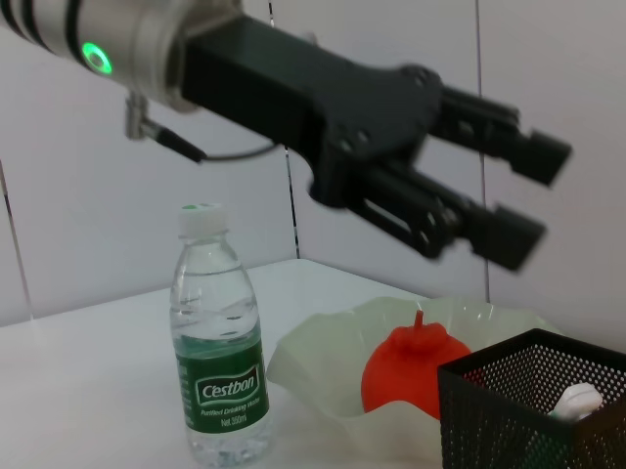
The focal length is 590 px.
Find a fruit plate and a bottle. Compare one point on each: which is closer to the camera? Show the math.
Fruit plate: pixel (318, 362), depth ≈ 48.8 cm
Bottle: pixel (213, 313), depth ≈ 38.8 cm
Compare the depths: 38.8 < 48.8
Answer: bottle
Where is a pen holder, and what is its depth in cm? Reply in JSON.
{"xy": [499, 429], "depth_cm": 25.0}
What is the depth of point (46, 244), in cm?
80.4
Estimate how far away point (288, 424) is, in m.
0.458
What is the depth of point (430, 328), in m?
0.425
